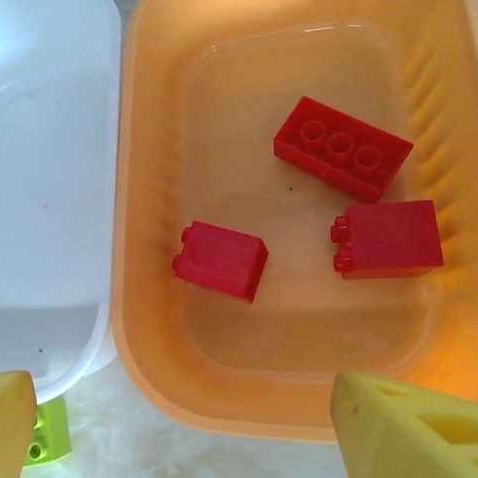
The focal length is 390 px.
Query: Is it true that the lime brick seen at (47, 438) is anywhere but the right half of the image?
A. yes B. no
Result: A. yes
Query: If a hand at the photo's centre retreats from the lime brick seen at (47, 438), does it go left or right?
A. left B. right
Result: B. right
